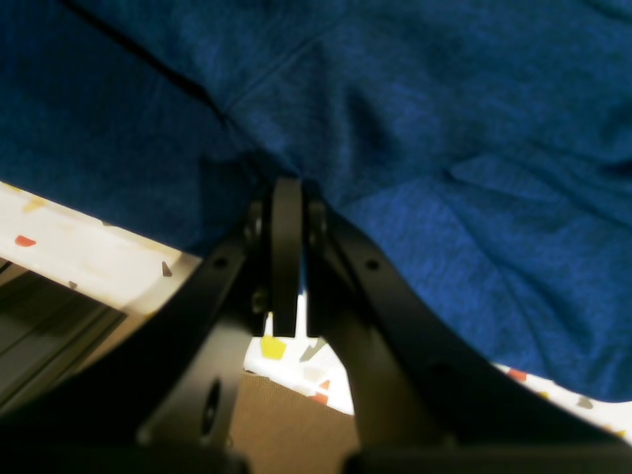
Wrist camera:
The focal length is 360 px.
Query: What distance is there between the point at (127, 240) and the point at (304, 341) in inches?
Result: 3.7 inches
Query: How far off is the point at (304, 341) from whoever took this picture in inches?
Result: 6.8 inches
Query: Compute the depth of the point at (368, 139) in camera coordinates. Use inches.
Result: 5.5 inches
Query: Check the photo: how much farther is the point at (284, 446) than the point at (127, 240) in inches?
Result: 42.1 inches
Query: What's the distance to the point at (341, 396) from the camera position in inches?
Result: 6.9 inches
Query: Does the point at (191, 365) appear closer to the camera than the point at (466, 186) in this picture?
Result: Yes
